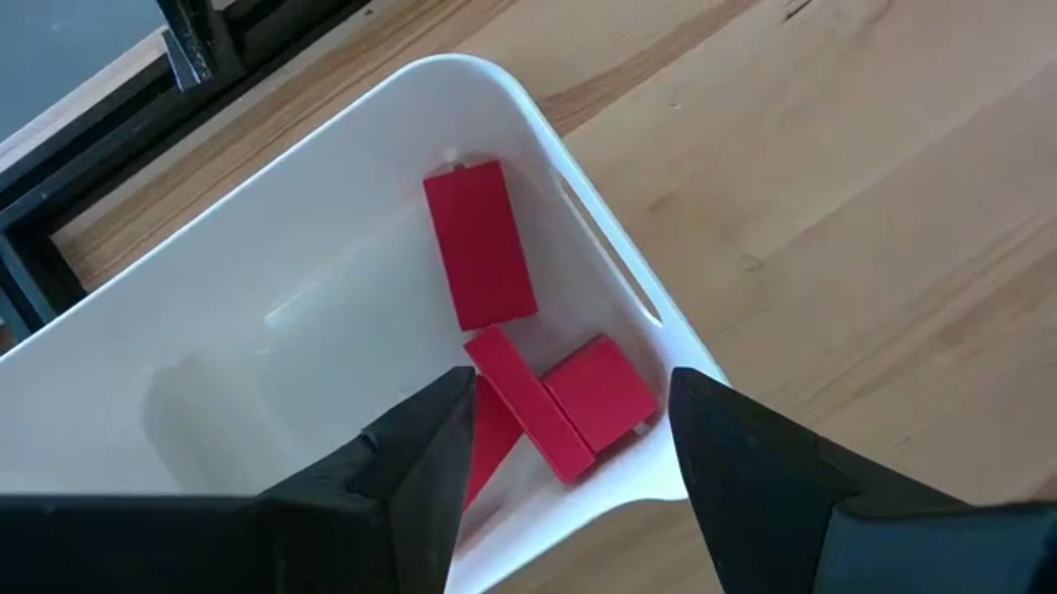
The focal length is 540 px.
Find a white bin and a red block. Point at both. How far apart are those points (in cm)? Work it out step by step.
White bin: at (225, 363), depth ≈ 22.4 cm
Red block: at (489, 286), depth ≈ 20.7 cm
Difference in the image plane ≈ 11.8 cm
Depth difference = 22.4 - 20.7 = 1.7 cm
Straight-line distance = sqrt(difference in the image plane^2 + depth difference^2) = sqrt(11.8^2 + 1.7^2) = 11.9 cm
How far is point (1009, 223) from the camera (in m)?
0.21
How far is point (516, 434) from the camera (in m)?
0.20
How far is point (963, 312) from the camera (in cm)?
21.6
